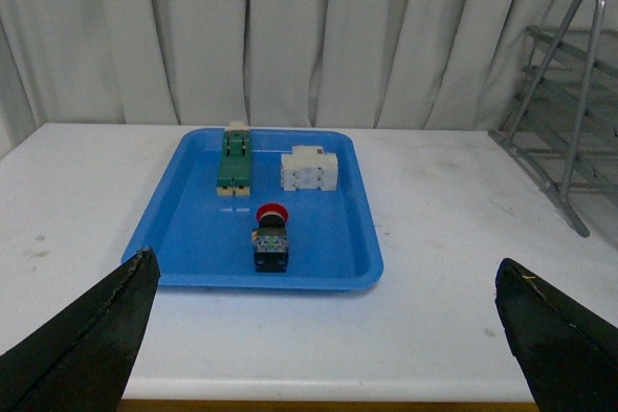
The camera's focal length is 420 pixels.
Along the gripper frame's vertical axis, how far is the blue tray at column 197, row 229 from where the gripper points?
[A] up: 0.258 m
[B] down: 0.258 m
B
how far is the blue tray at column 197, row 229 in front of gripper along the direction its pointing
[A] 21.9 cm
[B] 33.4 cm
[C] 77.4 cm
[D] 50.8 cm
B
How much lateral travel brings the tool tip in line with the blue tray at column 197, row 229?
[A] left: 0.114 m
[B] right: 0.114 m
A
